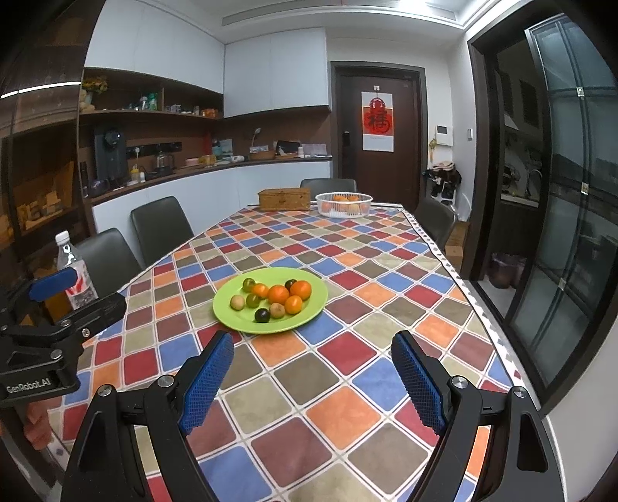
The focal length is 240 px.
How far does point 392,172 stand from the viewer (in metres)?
2.310

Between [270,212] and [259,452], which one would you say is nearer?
[259,452]

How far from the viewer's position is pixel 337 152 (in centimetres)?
218.9

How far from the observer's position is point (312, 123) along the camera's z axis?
2040 millimetres

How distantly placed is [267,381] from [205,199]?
5.422 feet

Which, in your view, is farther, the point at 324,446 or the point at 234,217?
the point at 234,217

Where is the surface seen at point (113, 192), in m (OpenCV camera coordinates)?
(-0.970, -0.361, 0.814)

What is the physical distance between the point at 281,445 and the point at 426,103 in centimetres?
265.5

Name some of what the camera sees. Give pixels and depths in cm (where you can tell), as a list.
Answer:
- green plate (236,321): 37.6 cm
- glass door (572,216)
- water bottle (80,290)
- white basket (344,211): 99.5 cm
- wicker box (284,199): 111.5 cm

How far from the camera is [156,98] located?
1.114 metres

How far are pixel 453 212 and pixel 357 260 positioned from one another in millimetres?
382

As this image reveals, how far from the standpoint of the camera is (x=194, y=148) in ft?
6.349

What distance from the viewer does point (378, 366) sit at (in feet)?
0.990

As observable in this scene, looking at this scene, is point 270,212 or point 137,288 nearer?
point 137,288

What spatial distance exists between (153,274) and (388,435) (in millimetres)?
673

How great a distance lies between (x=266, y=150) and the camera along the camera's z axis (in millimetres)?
2080

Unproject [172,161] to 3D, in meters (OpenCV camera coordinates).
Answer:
(-1.112, -0.832, 1.526)

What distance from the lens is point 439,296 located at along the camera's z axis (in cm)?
44.4
